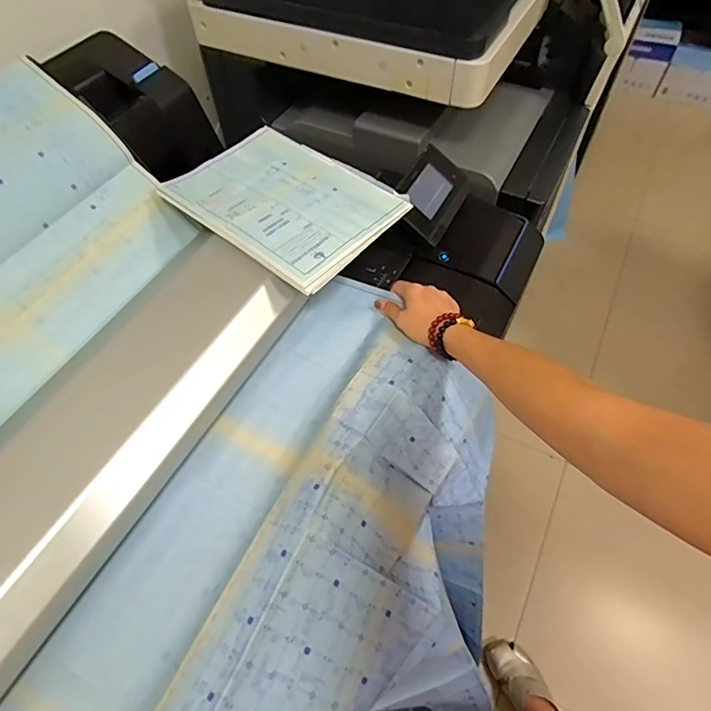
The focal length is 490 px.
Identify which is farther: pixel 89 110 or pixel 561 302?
pixel 561 302

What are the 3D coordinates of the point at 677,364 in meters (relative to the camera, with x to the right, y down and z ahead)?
(1.205, 0.035, 1.816)

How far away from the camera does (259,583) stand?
1.475 feet

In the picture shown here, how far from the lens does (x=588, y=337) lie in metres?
1.86

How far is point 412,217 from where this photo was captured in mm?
718

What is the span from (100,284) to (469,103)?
668mm

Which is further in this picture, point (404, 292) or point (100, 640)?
point (404, 292)

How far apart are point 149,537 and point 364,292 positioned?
0.40 meters

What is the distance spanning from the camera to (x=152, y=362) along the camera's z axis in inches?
22.73

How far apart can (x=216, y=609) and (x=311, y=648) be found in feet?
0.32

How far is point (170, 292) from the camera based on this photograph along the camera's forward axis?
603 mm

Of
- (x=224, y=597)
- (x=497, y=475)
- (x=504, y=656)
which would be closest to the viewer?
(x=224, y=597)

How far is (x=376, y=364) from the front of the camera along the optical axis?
23.33 inches

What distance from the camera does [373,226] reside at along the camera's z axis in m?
0.64

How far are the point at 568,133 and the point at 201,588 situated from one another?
3.966 feet

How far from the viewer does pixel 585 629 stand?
1348 millimetres

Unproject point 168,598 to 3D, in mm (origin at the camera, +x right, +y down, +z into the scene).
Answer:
(-186, 242, 486)

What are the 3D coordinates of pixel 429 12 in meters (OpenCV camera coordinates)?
(0.113, -0.528, 0.747)

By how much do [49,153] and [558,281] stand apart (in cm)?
176.5

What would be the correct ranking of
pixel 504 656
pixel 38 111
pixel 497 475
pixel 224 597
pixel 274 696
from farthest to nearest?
pixel 497 475 > pixel 504 656 > pixel 38 111 > pixel 224 597 > pixel 274 696

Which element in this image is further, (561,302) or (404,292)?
(561,302)

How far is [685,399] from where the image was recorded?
5.890ft

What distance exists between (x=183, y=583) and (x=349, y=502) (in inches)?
7.35
